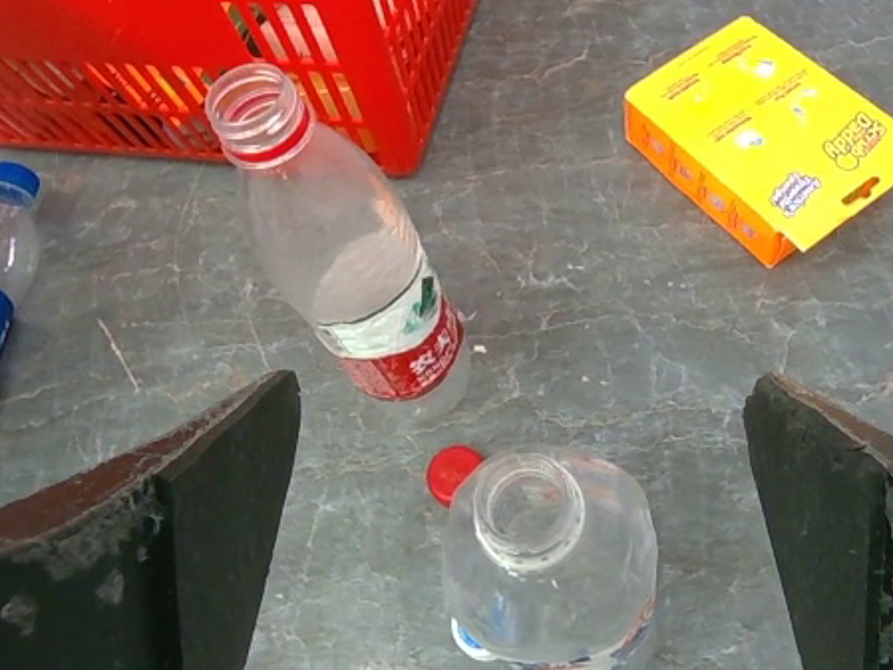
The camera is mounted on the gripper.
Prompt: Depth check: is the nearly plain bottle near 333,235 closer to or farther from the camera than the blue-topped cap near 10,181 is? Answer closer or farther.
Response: closer

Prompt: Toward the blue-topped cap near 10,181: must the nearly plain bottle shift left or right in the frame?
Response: left

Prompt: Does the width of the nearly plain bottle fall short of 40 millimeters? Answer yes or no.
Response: No.

